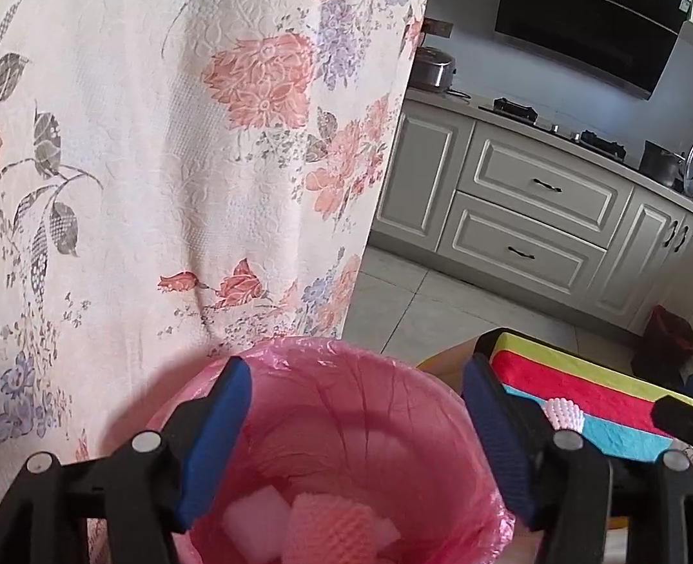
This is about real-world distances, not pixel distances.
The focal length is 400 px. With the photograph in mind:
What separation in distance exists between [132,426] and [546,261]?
67.92 inches

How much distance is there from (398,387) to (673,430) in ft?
0.745

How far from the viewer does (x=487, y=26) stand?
168.6 cm

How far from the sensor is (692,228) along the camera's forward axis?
4.051 feet

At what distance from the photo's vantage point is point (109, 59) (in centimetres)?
14.1

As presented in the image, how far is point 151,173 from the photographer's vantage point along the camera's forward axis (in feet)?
0.665

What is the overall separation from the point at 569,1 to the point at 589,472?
6.752 ft

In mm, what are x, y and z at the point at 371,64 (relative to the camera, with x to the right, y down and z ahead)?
(26, -231, 379)

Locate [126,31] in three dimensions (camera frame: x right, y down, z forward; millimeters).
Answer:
(-108, -118, 142)

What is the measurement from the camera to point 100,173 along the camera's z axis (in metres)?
0.169

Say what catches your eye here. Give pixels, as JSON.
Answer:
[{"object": "foam net", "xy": [331, 556]}]

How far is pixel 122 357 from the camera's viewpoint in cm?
23.2

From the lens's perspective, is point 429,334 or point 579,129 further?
point 579,129

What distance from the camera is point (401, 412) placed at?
34.1 centimetres

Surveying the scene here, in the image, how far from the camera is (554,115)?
1.748 m

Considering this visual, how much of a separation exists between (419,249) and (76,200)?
5.805 feet

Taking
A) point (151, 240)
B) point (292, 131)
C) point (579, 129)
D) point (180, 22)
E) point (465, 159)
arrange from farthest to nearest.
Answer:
point (579, 129) > point (465, 159) > point (292, 131) > point (151, 240) > point (180, 22)

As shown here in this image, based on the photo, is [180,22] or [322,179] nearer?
[180,22]
